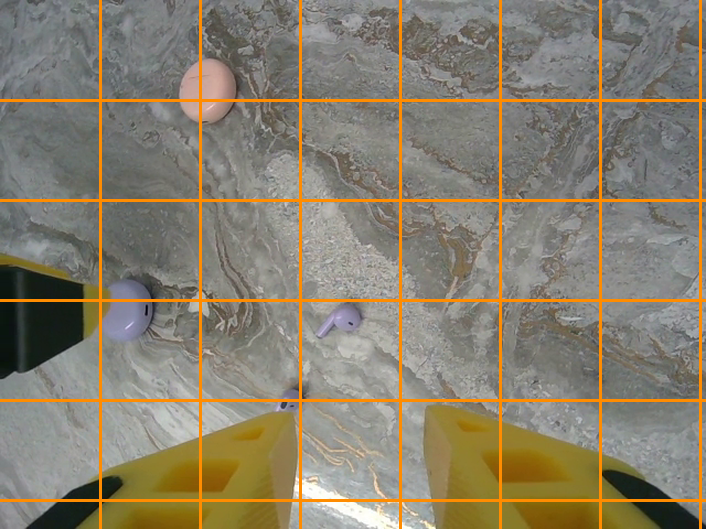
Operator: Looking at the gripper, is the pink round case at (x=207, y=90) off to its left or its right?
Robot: left
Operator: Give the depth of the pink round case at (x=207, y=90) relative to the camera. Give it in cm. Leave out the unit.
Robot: 32.6
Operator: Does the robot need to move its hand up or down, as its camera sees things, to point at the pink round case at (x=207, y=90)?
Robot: up
